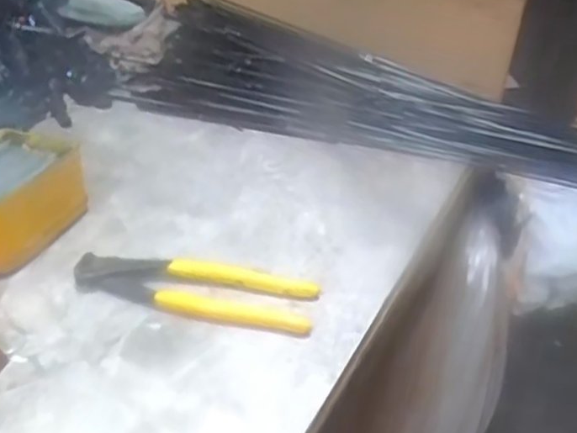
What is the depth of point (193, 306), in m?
0.46
